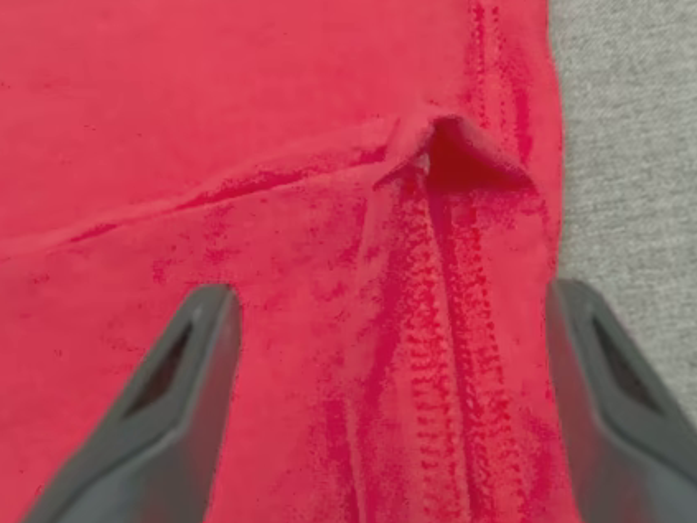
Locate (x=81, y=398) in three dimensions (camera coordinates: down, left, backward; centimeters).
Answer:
(2.6, 5.0, -15.3)

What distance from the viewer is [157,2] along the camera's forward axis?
8.22 inches

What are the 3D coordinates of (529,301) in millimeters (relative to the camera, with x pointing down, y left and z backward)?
(7, -31, -140)

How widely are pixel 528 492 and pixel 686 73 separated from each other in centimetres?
9.2

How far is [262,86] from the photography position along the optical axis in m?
0.184

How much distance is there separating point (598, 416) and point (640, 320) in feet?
0.194

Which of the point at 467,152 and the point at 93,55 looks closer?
the point at 467,152

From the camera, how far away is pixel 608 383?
3.53 inches

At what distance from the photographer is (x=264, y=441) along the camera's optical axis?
139 millimetres

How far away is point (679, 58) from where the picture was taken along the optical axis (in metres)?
0.165

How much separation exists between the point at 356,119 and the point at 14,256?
76 mm

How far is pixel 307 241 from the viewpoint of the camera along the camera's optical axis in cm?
15.1

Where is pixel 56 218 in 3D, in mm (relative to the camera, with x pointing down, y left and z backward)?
(-9, 63, -178)

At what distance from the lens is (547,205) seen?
0.149 metres

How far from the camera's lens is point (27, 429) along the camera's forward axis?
153 mm

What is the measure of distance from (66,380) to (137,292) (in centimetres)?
2.1

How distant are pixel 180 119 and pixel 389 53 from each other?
5.0 cm

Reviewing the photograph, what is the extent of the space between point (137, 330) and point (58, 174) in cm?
5.1

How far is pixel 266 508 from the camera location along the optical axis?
13.5 centimetres
